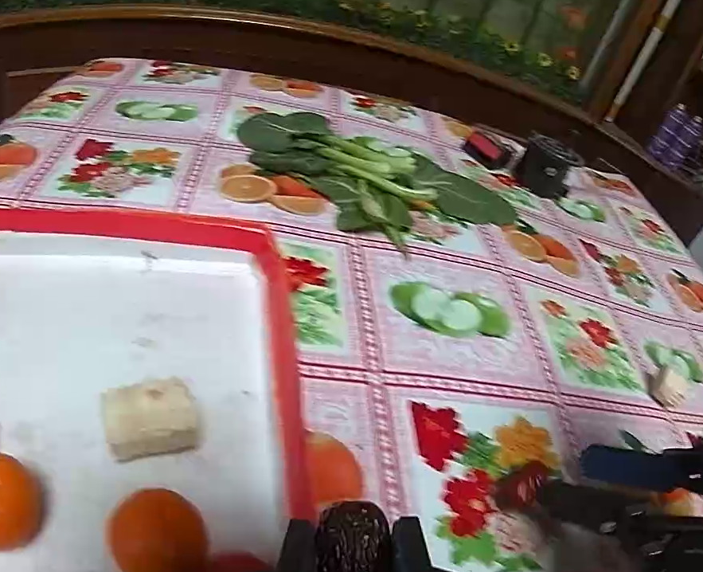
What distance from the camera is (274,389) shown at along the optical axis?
8.59 inches

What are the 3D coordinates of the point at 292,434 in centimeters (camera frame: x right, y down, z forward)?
(-2.4, 5.8, 18.6)

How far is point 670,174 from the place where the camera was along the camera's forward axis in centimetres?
131.7

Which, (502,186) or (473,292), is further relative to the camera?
(502,186)

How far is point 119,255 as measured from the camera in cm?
26.3

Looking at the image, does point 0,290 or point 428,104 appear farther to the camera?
point 428,104

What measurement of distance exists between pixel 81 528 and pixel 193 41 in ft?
3.854

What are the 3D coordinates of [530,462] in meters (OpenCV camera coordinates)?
(0.097, 0.090, 0.236)

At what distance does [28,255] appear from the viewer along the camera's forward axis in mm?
245

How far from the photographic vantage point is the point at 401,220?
0.374m

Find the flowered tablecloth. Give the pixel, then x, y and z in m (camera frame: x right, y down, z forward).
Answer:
[515, 271], at (0.131, -0.016, 0.380)

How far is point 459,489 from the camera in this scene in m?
0.212

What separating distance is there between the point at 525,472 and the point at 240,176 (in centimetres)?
29.4

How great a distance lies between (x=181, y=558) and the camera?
0.131 m

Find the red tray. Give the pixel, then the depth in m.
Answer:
(287, 367), 0.209 m

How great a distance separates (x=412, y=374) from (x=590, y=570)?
0.143 metres

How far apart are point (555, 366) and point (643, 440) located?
0.084 metres

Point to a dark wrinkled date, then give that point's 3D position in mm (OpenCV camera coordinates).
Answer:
(355,552), at (1, 61, 101)

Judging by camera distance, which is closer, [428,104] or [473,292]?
[473,292]

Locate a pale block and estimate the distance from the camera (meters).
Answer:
(149, 417), 0.167 meters

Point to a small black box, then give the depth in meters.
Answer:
(548,165), 0.522 meters

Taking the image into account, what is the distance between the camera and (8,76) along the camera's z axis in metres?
0.958
